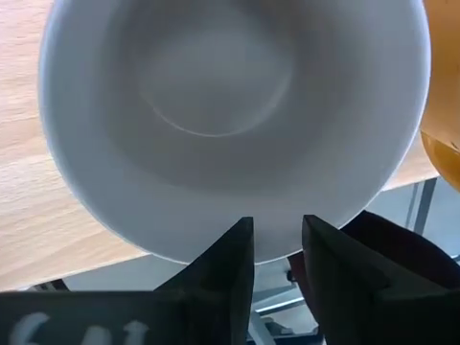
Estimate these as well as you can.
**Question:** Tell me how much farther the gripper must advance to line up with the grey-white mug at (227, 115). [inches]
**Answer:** approximately 2.5 inches

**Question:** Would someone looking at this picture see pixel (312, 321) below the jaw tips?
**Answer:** yes

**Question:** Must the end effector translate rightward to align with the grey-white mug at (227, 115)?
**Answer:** no

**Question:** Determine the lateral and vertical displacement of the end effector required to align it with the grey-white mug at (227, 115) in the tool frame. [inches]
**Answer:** left: 0.8 inches, up: 1.2 inches

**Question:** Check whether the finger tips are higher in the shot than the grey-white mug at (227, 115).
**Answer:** no

